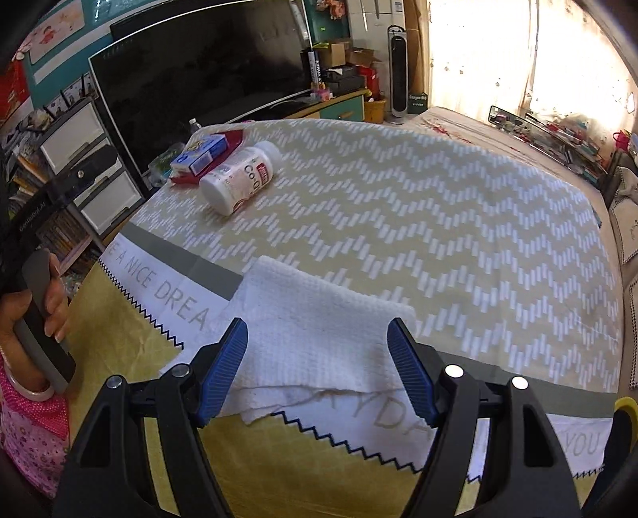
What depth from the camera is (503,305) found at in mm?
139

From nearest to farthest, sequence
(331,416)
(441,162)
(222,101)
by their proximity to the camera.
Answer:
(331,416) → (441,162) → (222,101)

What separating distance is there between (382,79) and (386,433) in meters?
2.427

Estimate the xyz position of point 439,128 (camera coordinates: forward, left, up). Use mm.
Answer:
(1434, -890, 963)

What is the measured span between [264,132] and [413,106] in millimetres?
2311

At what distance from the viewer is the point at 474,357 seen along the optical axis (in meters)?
0.123

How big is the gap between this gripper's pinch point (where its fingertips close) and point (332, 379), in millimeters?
34

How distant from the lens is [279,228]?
0.214 meters

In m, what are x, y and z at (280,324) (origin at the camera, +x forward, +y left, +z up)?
(0.158, 0.024, -0.042)

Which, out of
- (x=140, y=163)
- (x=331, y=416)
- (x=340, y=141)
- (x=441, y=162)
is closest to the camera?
(x=331, y=416)

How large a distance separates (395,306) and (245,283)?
4.32 inches

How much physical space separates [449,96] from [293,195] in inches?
103.46

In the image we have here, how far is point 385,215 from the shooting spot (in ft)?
0.676

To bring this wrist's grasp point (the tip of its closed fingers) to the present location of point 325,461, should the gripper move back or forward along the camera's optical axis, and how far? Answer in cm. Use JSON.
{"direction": "back", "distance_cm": 2.7}

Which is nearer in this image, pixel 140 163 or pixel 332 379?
pixel 332 379

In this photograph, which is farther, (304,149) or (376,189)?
(304,149)

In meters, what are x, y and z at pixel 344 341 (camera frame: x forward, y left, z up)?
(0.145, -0.017, -0.050)

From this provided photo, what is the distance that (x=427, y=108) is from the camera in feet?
6.331

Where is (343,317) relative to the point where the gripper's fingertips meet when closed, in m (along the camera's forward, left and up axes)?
(0.025, -0.016, 0.000)

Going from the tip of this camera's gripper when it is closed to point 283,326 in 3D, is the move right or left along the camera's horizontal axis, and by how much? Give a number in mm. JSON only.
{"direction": "left", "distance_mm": 23}

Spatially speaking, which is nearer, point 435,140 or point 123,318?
point 123,318

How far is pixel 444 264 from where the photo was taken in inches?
6.62

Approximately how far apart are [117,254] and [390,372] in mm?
323

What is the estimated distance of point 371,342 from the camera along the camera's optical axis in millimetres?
142

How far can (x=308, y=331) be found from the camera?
0.501 ft

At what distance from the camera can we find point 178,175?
29.5cm

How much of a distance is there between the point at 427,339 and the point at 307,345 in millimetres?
76
